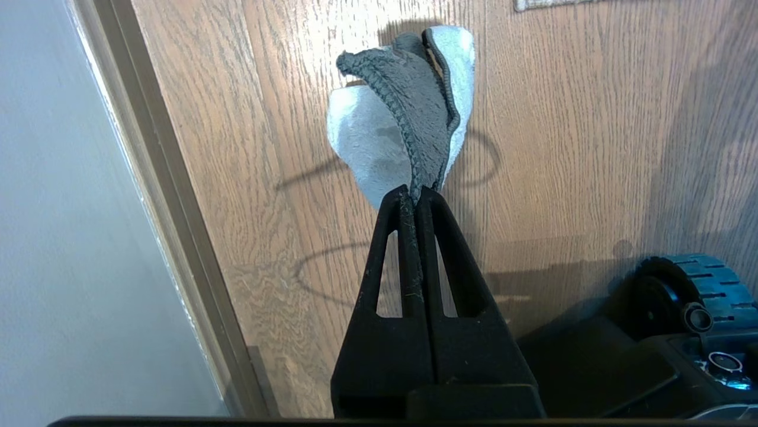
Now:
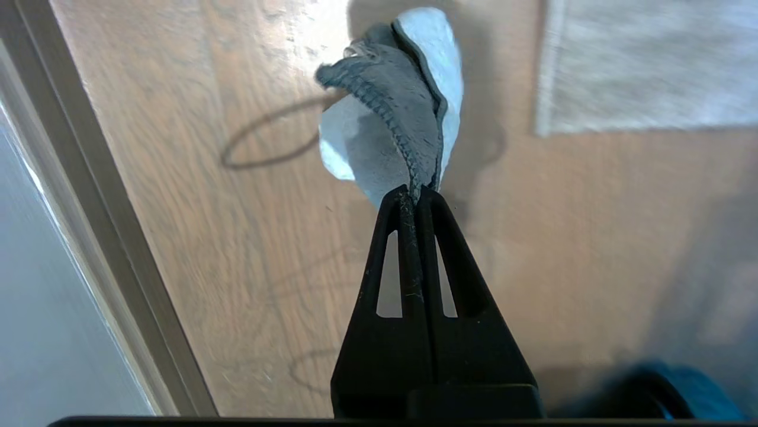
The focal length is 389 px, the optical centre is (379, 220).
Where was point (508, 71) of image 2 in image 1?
out of view
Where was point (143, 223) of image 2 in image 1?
[172, 118]
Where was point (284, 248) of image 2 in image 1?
[296, 140]
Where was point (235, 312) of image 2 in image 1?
[253, 210]
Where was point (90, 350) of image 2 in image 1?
[128, 213]
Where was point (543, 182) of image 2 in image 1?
[529, 61]
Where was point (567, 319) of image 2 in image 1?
[564, 210]
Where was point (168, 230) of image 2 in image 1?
[194, 124]
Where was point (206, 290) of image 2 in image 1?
[228, 186]
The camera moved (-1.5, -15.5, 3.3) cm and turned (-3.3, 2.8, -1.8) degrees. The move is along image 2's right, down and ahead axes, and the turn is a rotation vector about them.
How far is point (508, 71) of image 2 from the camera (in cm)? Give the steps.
In image 1: out of view, so can't triangulate
Estimated depth ≈ 33.4 cm
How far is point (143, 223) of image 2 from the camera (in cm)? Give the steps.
In image 1: (172, 118)
Lens distortion: small
With the camera's turn undone = (172, 118) rotated by (3.3, -2.8, 1.8) degrees = (147, 83)
Parallax in y = 83 - 223 = -140 px
Pixels from centre = 83 - 220 = -137 px
Depth = (focal length × move down - pixels from centre × move ahead) / parallax = (389 × (-15.5) - (-137) × 3.3) / (-140) = (-6029.5 - (-452.1)) / (-140) = -5577.4 / (-140) = 39.8 cm
